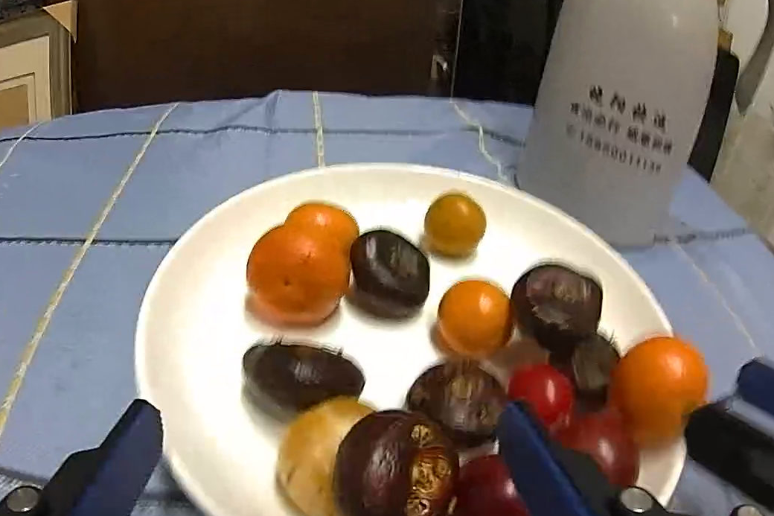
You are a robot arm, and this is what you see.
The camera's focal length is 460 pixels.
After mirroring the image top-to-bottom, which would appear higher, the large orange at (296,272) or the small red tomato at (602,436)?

the small red tomato

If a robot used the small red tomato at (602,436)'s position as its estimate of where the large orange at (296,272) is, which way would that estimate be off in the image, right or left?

right

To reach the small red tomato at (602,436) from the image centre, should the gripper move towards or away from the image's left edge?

away from

